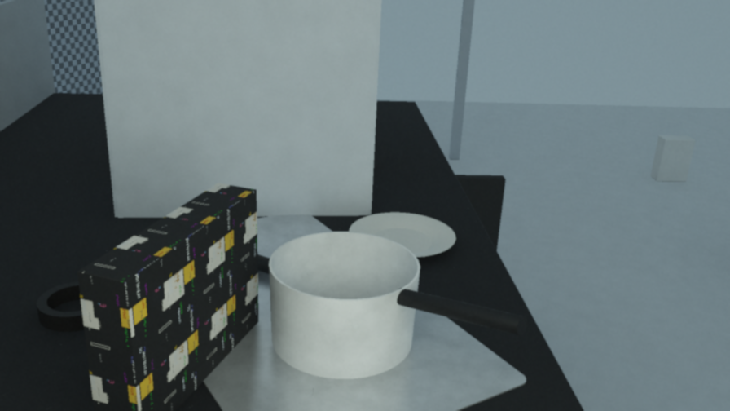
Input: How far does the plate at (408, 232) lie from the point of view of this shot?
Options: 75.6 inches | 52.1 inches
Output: 52.1 inches
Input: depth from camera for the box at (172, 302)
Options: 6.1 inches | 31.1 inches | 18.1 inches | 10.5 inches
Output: 31.1 inches
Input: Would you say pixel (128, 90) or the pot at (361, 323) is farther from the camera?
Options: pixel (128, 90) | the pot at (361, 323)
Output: pixel (128, 90)
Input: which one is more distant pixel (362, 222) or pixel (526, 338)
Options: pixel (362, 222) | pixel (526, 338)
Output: pixel (362, 222)
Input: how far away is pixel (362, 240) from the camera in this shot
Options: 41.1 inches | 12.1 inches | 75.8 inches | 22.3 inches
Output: 41.1 inches
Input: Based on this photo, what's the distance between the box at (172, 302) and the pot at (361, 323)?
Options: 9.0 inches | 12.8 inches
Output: 9.0 inches
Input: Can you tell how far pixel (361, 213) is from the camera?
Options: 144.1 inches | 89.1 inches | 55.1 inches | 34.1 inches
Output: 55.1 inches
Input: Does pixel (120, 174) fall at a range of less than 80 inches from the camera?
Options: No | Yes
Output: Yes
